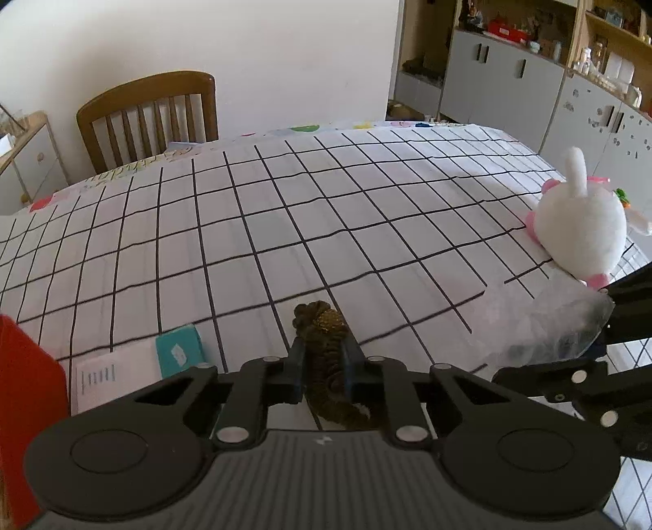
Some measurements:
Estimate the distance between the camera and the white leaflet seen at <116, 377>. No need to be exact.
approx. 129 mm

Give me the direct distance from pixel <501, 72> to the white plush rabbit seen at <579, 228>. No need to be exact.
approx. 2161 mm

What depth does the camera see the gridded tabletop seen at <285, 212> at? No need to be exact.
approx. 256 mm

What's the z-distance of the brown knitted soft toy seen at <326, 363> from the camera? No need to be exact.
approx. 139 mm

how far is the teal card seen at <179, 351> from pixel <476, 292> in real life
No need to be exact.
approx. 200 mm

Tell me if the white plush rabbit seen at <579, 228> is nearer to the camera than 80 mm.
nope

